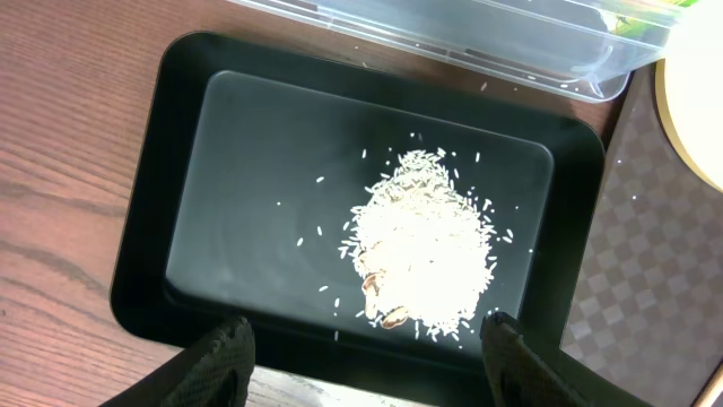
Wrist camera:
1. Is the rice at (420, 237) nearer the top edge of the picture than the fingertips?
yes
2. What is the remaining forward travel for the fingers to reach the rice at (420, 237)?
14.6 cm
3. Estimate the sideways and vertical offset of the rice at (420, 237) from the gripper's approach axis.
right by 3.9 cm / down by 6.0 cm
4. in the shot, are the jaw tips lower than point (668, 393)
no
